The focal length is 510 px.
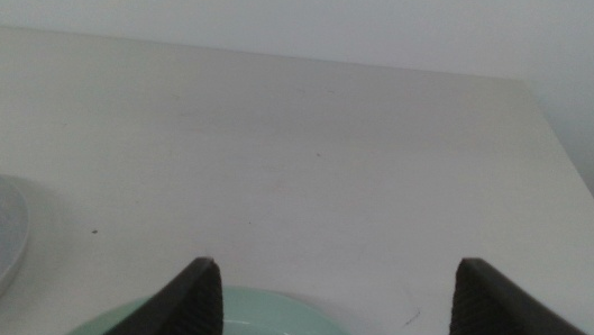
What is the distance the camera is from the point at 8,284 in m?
0.306

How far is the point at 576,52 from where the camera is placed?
590 millimetres

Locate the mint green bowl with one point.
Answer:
(229, 334)

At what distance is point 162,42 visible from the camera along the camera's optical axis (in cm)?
64.4

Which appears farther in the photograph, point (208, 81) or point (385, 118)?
point (208, 81)

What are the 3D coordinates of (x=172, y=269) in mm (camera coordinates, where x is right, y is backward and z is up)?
(-79, -326, -64)

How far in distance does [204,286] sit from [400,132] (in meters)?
0.415

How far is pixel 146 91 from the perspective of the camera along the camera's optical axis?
531 millimetres

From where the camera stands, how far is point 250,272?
0.328 meters

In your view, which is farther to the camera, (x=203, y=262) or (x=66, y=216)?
(x=66, y=216)

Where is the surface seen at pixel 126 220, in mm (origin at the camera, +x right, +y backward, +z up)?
(-119, -362, -37)

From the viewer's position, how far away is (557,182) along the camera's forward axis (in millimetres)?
437

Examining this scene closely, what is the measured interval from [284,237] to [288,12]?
341mm

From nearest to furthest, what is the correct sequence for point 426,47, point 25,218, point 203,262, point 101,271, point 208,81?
point 203,262 < point 101,271 < point 25,218 < point 208,81 < point 426,47

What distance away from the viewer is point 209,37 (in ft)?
2.079

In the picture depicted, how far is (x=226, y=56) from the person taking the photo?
0.619m

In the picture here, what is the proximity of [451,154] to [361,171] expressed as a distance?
3.74 inches

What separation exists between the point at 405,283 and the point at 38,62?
0.475 m
